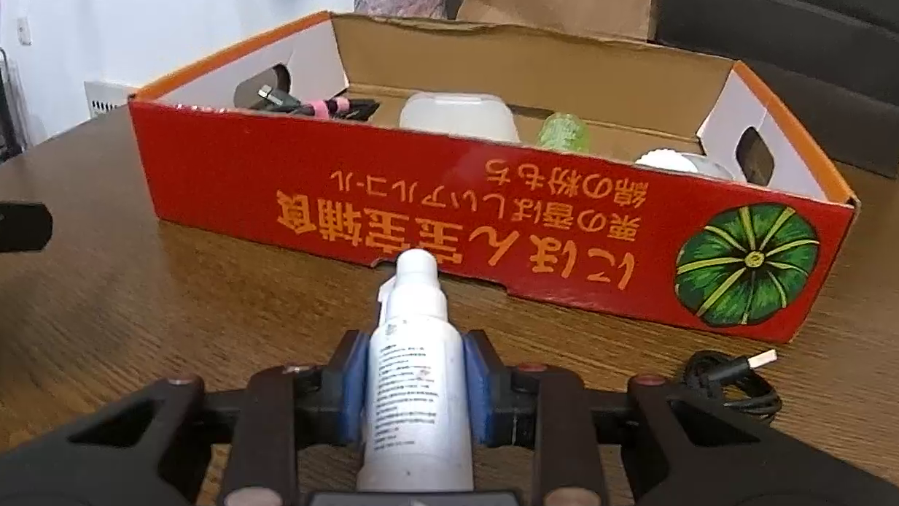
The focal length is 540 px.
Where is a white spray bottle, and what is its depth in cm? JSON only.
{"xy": [415, 388], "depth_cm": 11.0}
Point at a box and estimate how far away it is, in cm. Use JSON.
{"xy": [594, 233], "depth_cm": 19.9}
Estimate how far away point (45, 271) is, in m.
0.238
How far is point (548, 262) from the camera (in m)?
0.213
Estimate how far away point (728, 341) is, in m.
0.200
